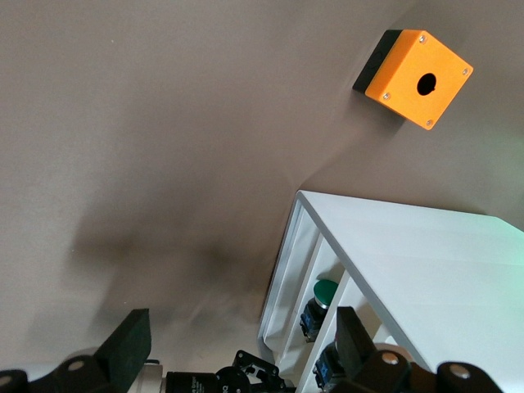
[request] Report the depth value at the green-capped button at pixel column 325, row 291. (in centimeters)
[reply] About 37.0 cm
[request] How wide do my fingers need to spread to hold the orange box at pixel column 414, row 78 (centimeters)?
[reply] About 9.8 cm
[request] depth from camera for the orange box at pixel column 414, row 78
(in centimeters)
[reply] About 30.8 cm
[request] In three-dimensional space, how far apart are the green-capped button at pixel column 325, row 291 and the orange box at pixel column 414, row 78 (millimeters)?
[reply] About 247 mm
